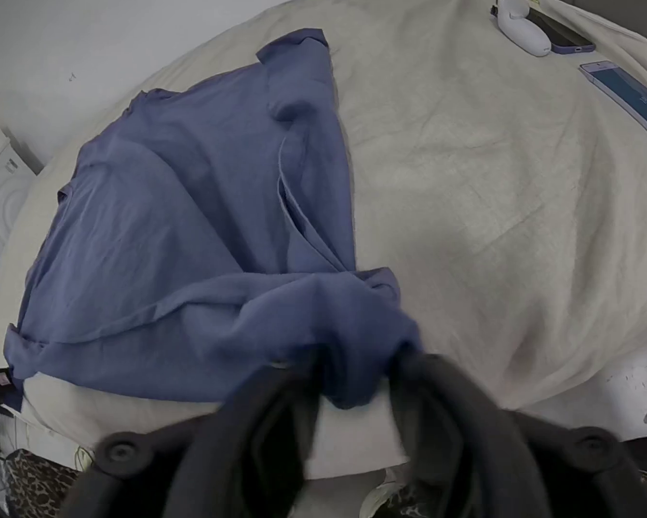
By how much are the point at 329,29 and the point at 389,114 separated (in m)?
0.287

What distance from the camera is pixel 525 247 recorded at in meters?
0.117

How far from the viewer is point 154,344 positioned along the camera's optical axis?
17.1cm

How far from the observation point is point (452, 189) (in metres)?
0.147

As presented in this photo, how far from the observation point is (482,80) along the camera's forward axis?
0.591 ft

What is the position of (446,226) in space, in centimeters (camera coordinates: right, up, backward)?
(6.8, 1.7, -14.0)

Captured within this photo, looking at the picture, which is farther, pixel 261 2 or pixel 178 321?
pixel 261 2

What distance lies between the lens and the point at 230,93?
0.983 ft

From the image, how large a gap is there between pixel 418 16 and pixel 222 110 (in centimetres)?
31.0

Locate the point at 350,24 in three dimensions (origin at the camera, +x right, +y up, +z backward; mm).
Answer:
(31, 365, -322)

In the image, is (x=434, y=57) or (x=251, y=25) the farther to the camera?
(x=251, y=25)

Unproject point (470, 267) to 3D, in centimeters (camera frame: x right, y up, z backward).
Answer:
(7.4, -0.6, -12.6)

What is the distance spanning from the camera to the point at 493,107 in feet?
0.535

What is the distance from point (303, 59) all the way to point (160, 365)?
32.6 centimetres

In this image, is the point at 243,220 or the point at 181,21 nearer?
the point at 243,220

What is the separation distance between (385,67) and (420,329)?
0.822 ft

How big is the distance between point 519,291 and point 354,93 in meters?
0.215

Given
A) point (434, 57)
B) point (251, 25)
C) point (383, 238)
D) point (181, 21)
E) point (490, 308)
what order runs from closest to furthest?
point (490, 308), point (383, 238), point (434, 57), point (251, 25), point (181, 21)

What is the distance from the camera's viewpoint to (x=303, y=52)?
0.264 m

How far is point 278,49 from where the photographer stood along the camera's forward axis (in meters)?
0.285

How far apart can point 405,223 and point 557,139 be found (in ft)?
0.441

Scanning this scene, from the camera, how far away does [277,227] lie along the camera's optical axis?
0.182 m

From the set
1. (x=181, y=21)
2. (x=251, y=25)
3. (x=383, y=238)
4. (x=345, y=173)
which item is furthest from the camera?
(x=181, y=21)
